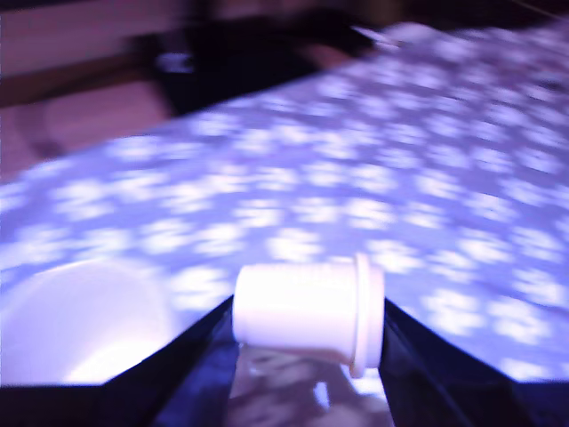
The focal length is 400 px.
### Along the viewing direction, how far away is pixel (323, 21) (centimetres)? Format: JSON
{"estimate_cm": 53.8}

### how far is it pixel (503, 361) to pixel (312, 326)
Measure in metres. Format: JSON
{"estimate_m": 0.194}

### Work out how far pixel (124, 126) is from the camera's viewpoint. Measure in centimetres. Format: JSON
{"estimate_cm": 39.2}

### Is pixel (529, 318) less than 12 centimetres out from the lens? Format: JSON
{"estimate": false}

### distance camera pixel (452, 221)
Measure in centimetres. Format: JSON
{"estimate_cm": 32.6}

